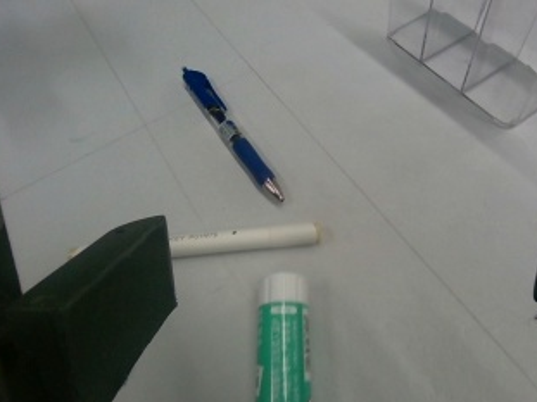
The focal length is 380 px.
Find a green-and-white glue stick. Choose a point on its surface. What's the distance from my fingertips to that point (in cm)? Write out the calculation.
Where the fingertips would meet: pixel (348, 228), depth ≈ 11.2 cm
Green-and-white glue stick: pixel (282, 375), depth ≈ 16.2 cm
Ahead = object depth - fingertip depth = 16.2 - 11.2 = 5.0 cm
Right of the fingertips ≈ -2.5 cm
Down from the fingertips ≈ 6.7 cm
Straight-line distance = √(ahead² + right² + down²) = √(5.0² + (-2.5)² + 6.7²) = 8.7 cm
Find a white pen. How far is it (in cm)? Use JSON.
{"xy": [287, 235], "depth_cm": 21.1}
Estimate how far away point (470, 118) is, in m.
0.255
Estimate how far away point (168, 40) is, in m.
0.320
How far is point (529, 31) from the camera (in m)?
0.205
